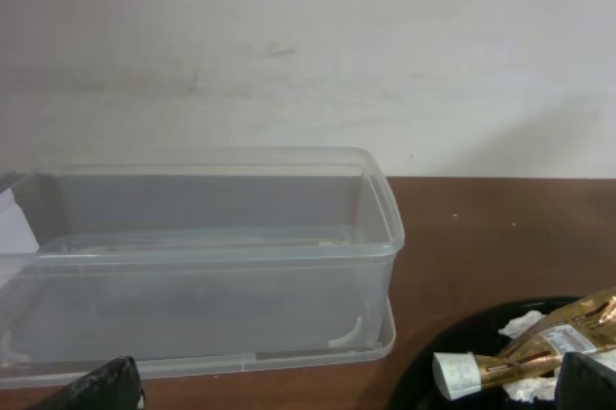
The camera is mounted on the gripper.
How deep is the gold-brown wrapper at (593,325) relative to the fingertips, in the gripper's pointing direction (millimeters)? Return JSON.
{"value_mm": 168}
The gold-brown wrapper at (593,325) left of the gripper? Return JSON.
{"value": false}
